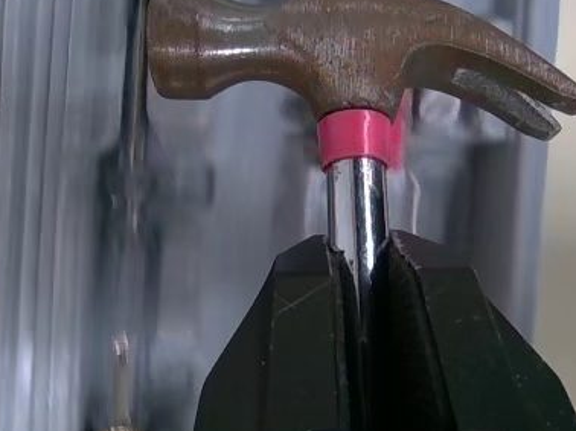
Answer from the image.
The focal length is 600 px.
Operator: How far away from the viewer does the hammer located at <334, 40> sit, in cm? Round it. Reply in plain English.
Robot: The camera sees the hammer located at <334, 40> at a depth of 10 cm.
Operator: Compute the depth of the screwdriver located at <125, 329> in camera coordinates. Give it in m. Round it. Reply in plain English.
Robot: From the lens, the screwdriver located at <125, 329> is about 0.15 m away.
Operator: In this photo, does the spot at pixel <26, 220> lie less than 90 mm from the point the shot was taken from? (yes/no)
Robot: No
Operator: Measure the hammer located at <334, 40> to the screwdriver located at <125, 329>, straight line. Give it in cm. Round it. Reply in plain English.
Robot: As the crow flies, the hammer located at <334, 40> to the screwdriver located at <125, 329> is 9 cm.
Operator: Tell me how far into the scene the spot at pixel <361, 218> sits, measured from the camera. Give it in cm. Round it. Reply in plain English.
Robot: The estimated depth of the spot at pixel <361, 218> from the camera is 9 cm.
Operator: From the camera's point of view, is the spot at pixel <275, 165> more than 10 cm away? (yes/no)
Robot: Yes
